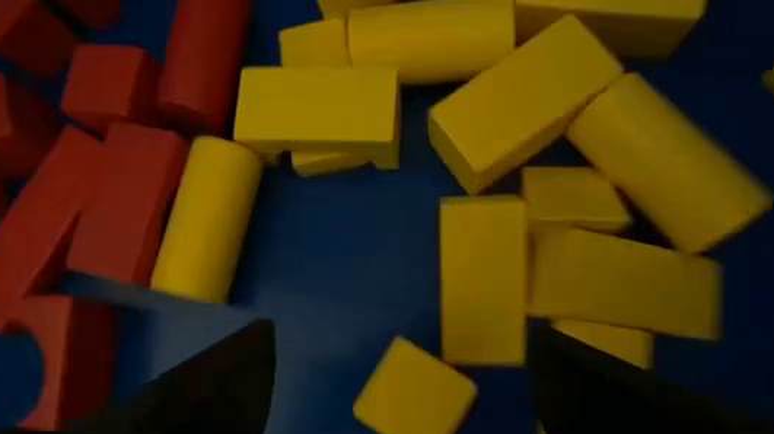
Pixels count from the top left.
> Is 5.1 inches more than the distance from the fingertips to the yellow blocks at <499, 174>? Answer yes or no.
Yes.
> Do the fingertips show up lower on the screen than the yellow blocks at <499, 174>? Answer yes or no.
Yes.
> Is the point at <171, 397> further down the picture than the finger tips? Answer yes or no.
Yes.
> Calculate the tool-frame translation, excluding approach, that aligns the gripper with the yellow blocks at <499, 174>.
Right by 1.7 inches; up by 1.0 inches.
